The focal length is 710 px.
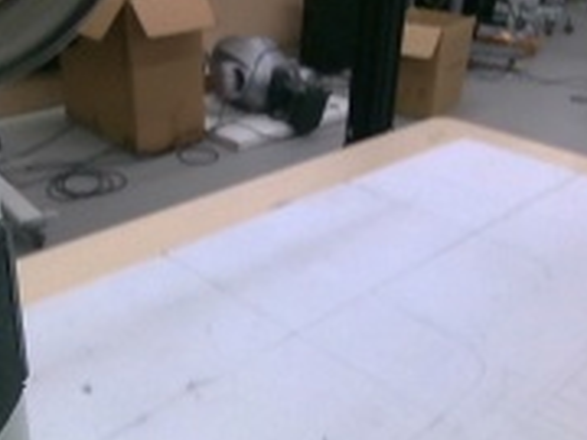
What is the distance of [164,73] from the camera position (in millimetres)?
2260

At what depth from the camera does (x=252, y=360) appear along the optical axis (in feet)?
1.31

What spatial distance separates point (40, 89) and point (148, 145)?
57.6cm

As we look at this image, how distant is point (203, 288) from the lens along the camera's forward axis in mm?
464

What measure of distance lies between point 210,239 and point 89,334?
0.458 ft

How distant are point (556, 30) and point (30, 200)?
12.278 feet

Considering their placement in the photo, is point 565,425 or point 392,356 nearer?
point 565,425

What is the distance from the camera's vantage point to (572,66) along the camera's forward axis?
3773 millimetres

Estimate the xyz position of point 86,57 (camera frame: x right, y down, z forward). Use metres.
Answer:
(-0.698, -0.548, 2.349)

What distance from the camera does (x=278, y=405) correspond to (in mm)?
366

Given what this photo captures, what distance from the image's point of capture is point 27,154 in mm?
2276

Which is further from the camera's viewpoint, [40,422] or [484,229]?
[484,229]

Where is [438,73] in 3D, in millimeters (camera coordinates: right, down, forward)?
(545, -556, 2707)

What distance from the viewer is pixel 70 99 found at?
8.341 feet

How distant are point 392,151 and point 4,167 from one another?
1.75m

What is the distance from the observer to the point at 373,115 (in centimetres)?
165.5

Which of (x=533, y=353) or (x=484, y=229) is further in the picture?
(x=484, y=229)

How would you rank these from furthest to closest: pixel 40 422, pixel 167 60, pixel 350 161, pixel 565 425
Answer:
pixel 167 60 → pixel 350 161 → pixel 565 425 → pixel 40 422

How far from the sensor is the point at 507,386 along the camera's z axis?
39.4cm

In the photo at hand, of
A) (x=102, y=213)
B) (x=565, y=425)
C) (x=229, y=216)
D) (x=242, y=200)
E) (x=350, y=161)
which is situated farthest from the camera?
(x=102, y=213)

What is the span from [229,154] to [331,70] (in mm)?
1178

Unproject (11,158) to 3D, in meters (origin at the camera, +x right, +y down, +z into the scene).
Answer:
(-0.913, -0.200, 2.247)

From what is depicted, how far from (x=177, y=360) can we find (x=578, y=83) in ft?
11.35
